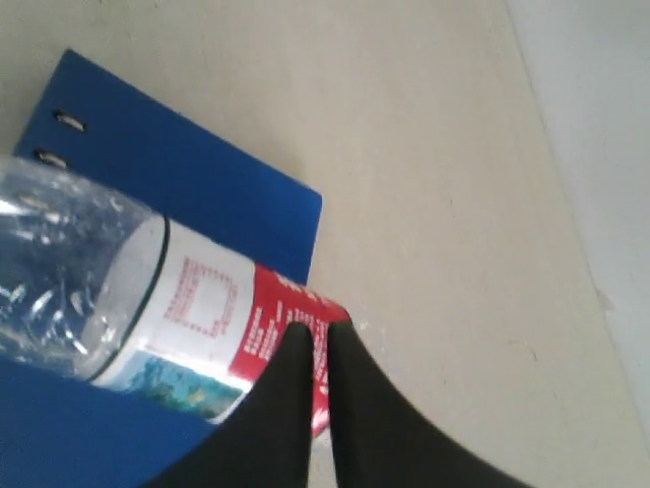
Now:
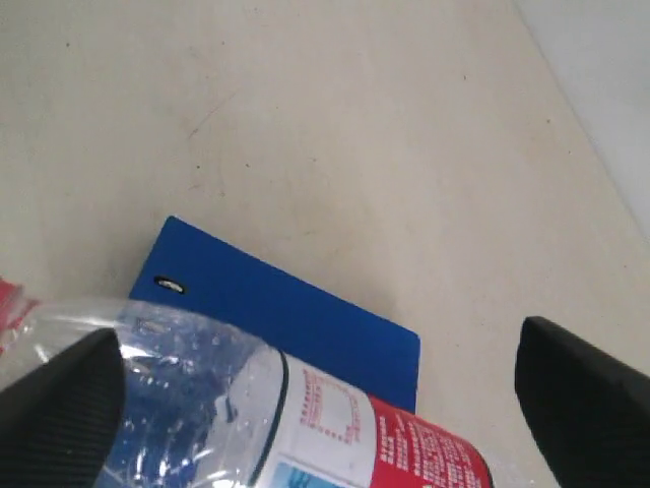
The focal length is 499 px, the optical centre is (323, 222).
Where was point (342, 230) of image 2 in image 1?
[257, 90]
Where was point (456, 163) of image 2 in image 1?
[379, 35]
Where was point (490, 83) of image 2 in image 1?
out of view
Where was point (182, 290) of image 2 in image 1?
[83, 128]
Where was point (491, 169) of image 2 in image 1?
[411, 46]
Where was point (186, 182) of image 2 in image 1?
[88, 17]
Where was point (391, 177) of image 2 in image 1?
[312, 41]
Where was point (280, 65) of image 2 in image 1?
out of view
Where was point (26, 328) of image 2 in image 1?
out of view
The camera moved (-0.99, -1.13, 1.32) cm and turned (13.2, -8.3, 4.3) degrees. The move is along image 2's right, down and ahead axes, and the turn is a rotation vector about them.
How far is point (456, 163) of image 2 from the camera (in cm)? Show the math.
Same point in image 1: (379, 35)
Lens distortion: small
Corrected for the turn = (379, 35) rotated by (-13.2, 8.3, -4.3) degrees = (439, 149)
Shift in x = 439 − 456 = -17 px
Pixels from centre = 439 − 323 = 116 px
Depth = (focal length × move right − pixels from centre × move ahead) / shift = (499 × (-0.99) − 116 × 1.32) / (-17) = (-494.01 − 153.12) / (-17) = -647.13 / (-17) = 38.1 cm
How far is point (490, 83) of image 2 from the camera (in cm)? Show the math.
Same point in image 1: out of view, so can't triangulate
Depth by eye ≈ 45.8 cm
